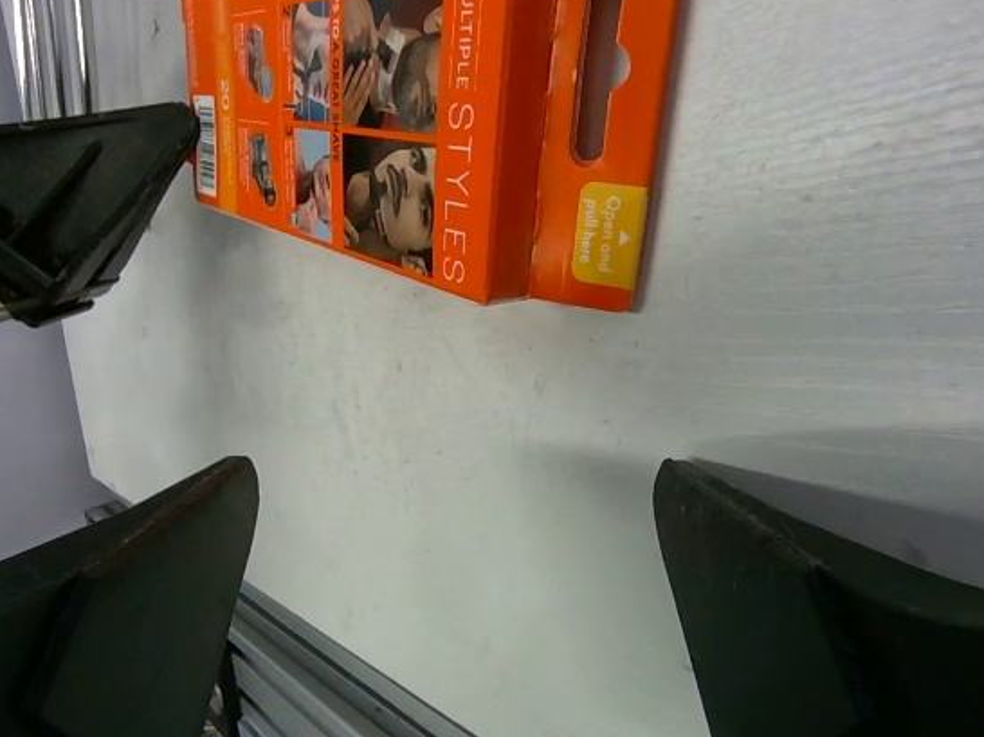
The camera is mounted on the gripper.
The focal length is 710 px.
Is the orange box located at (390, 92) less than 7in from the gripper's fingertips? Reply YES or NO. YES.
